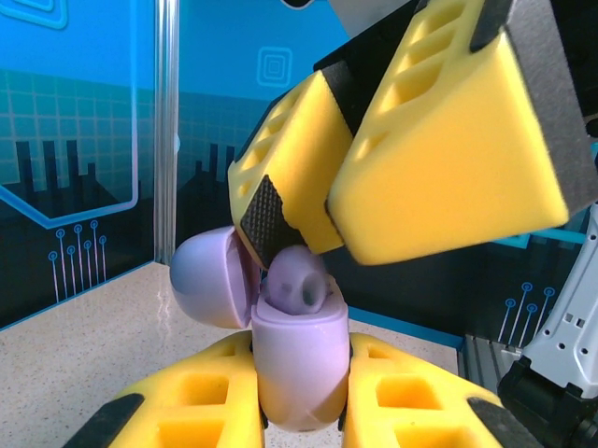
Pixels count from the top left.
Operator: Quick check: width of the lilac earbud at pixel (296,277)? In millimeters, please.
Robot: 13 millimeters
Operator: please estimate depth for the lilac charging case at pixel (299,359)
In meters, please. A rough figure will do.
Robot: 0.07 meters
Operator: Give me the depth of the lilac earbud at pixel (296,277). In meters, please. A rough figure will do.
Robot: 0.07 meters
